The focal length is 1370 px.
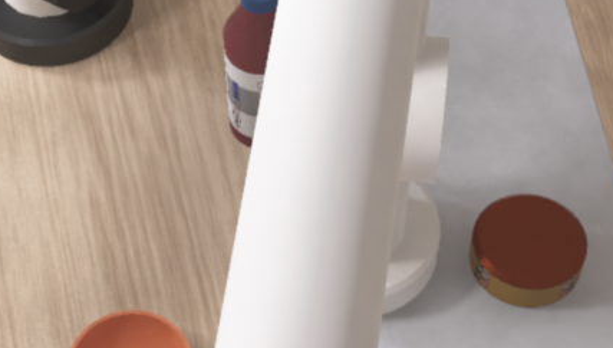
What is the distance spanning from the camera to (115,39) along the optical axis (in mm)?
1189

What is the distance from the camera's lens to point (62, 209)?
108.5 cm

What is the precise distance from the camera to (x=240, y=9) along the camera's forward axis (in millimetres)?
1021

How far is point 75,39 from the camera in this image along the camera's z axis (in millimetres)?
1147

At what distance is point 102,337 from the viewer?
3.269 ft

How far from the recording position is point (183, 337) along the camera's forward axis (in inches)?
38.60
